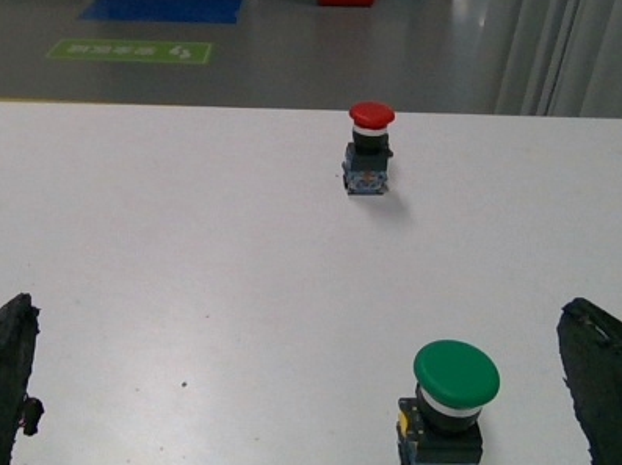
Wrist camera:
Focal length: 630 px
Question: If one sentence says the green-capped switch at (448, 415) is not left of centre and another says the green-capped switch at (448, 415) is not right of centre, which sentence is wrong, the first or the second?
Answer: the second

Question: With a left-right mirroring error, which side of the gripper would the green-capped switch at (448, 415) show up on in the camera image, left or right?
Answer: left

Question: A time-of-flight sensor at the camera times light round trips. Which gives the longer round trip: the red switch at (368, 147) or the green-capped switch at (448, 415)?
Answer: the red switch

